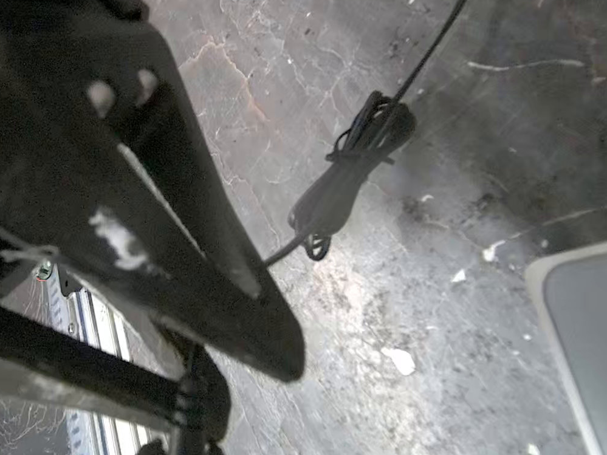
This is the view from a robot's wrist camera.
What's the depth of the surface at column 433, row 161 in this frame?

7.1 inches

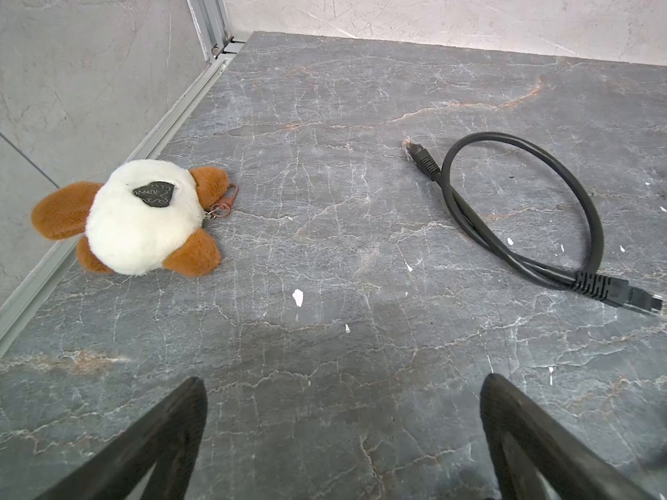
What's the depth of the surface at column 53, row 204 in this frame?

7.0 inches

